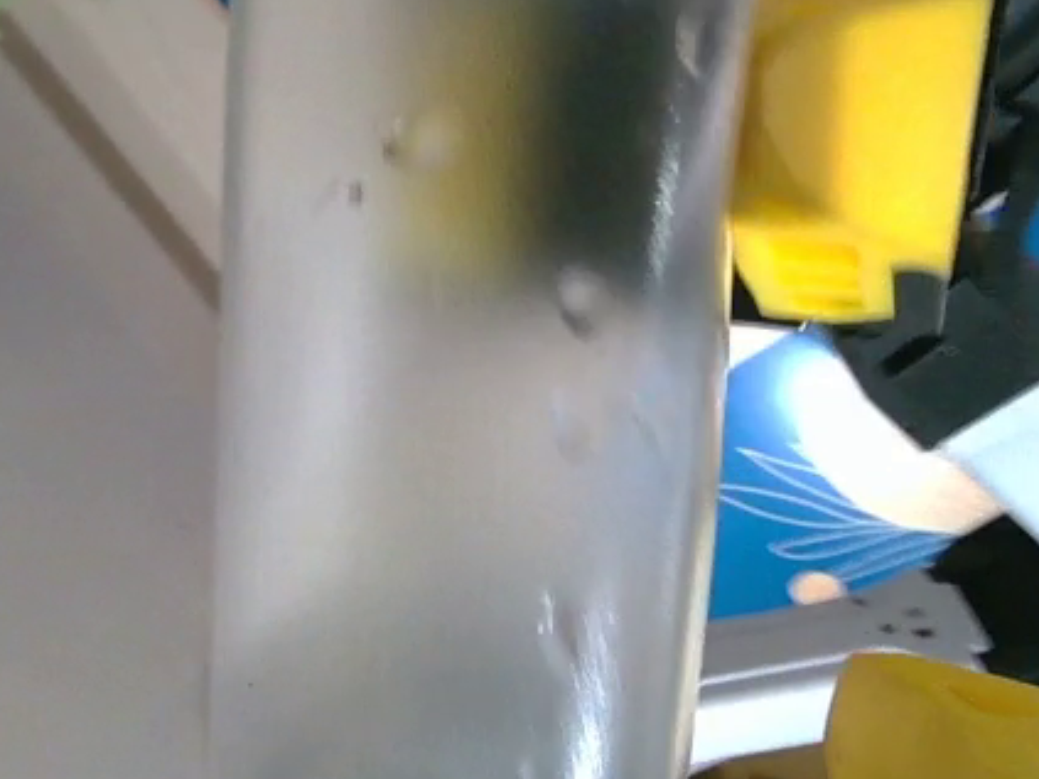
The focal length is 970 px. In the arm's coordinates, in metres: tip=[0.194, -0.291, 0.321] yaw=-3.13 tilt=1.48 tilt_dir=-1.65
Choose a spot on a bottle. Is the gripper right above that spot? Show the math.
Bottle: at (453, 377)
Where the gripper would land: (398, 707)
Offset right in the picture ≈ -0.018 m, after correcting for the viewing angle (in raw pixels, the point is right of the landing spot)
Offset up in the picture ≈ 0.015 m
Picture right, in the arm's axes = (cos(yaw), sin(yaw)) = (cos(-3.13), sin(-3.13)) = (-1.000, -0.012)
Picture up, in the arm's axes = (-sin(yaw), cos(yaw)) = (0.012, -1.000)
Move = offset right × picture right + offset up × picture up = -0.018 × (-1.000, -0.012) + 0.015 × (0.012, -1.000) = (0.018, -0.015) m
New position = tip + move = (0.194, -0.291) + (0.018, -0.015) = (0.212, -0.306) m
Length of the move = √(0.018² + (-0.015)²) = 0.023 m
Lined up (within 0.02 m)? 0.023 ≥ 0.02, so no
